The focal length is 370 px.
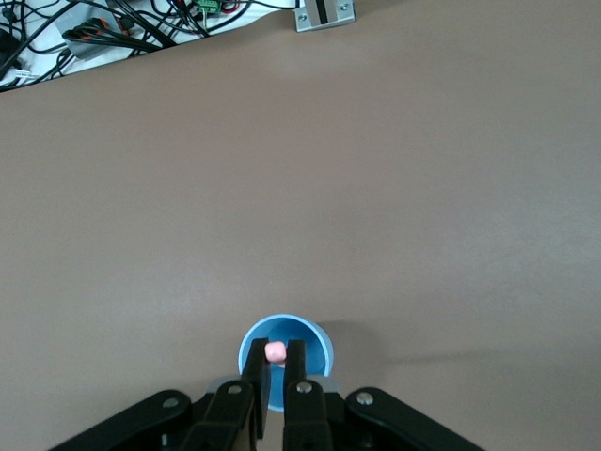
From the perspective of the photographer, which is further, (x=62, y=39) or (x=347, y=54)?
(x=62, y=39)

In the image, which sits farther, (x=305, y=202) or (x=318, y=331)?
(x=305, y=202)

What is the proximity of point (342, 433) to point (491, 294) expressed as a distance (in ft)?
1.061

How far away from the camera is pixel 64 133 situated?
21.86 inches

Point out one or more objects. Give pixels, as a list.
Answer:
- blue cup (315, 342)

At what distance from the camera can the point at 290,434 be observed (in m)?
0.088

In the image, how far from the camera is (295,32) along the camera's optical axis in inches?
19.84

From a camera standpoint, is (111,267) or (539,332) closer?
(539,332)

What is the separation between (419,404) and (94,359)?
1.278 ft

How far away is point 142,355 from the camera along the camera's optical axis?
44.1cm

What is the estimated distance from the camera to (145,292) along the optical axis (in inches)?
18.16

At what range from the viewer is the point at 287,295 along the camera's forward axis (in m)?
0.419

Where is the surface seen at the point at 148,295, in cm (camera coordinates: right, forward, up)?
(-19.3, 45.9, -8.9)

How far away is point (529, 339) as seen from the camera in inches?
13.97

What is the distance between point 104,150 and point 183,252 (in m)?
0.210

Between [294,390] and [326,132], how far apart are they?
38.3 centimetres

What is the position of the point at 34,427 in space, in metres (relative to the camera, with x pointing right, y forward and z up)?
(-0.329, 0.447, -0.250)

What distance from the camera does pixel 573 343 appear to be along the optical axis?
346mm
